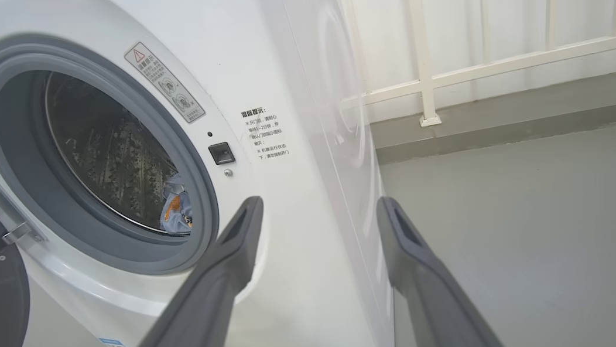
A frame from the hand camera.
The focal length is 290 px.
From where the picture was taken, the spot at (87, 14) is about 9.1 inches away.
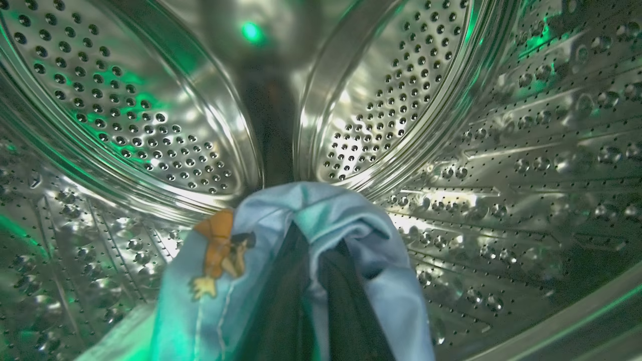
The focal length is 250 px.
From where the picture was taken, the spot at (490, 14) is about 8.7 inches away.
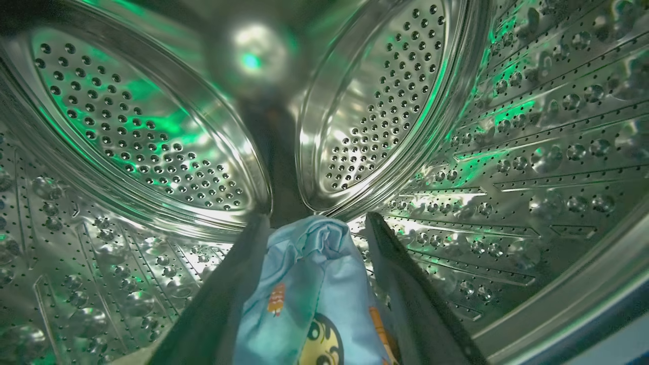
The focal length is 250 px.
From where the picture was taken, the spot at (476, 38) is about 9.6 inches away.
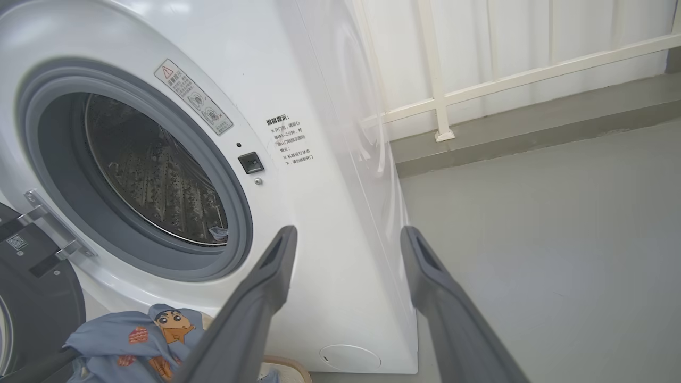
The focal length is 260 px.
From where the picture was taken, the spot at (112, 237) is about 16.5 inches away.
